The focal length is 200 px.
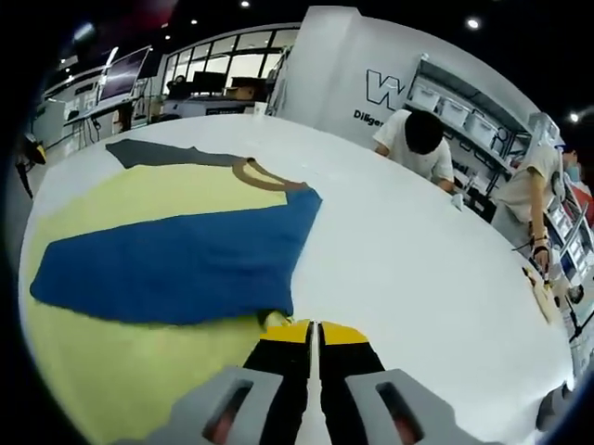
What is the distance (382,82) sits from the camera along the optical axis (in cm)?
197.9

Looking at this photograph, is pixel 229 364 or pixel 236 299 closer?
pixel 229 364

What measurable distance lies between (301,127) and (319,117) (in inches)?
74.94

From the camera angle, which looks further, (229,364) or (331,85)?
(331,85)

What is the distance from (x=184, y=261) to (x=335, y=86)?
290.2cm

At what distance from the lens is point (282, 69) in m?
2.039

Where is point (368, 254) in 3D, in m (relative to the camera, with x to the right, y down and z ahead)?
(0.074, 0.030, 0.229)

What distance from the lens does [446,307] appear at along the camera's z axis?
187 mm

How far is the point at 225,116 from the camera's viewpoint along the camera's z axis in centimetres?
78.5

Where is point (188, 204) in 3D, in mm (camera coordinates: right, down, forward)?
(-147, -31, 211)

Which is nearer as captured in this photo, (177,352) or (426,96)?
(177,352)

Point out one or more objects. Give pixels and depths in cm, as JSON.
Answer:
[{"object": "blue sleeve", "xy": [167, 264], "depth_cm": 13.8}]

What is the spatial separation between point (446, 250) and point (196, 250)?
0.395 m

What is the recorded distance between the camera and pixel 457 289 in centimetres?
21.9

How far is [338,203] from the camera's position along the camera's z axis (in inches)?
12.37

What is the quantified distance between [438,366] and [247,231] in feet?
0.798

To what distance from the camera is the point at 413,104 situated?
1.449 meters

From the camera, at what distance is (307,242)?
0.717 ft
